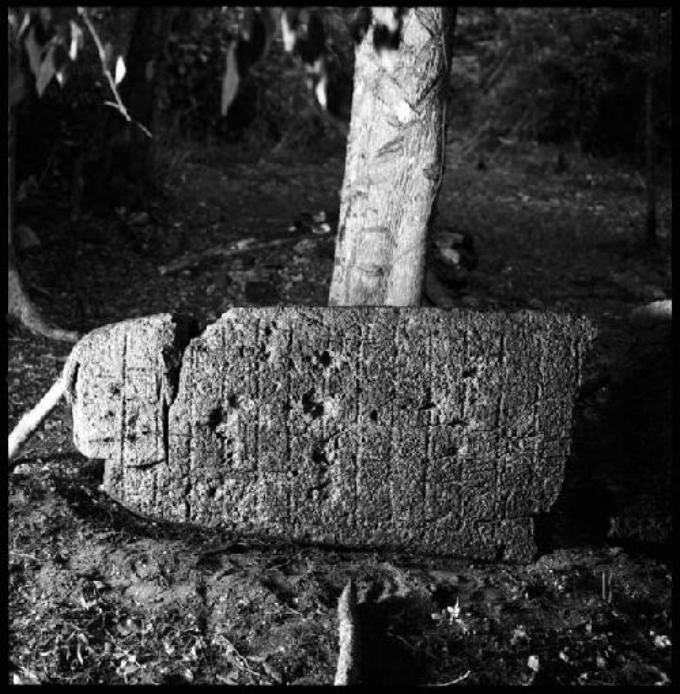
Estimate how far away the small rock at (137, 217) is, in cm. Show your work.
Edge pixels: (128, 220), (149, 217)
True span ≈ 16.1 cm
Span in the image = √((149 − 128)² + (220 − 217)²) = 21 px
Focal length ≈ 1020 px
Distance = focal length × true span / span in the image = 1020 × 16.1 / 21 = 782.0 cm
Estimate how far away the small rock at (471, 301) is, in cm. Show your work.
Edge pixels: (459, 299), (480, 303)
True span ≈ 14.3 cm
Span in the image = √((480 − 459)² + (303 − 299)²) = 21 px
Distance = focal length × true span / span in the image = 1020 × 14.3 / 21 = 694.6 cm
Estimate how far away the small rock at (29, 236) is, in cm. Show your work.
Edge pixels: (14, 240), (40, 240)
True span ≈ 18.0 cm
Span in the image = 40 − 14 = 26 px
Distance = focal length × true span / span in the image = 1020 × 18.0 / 26 = 706.2 cm
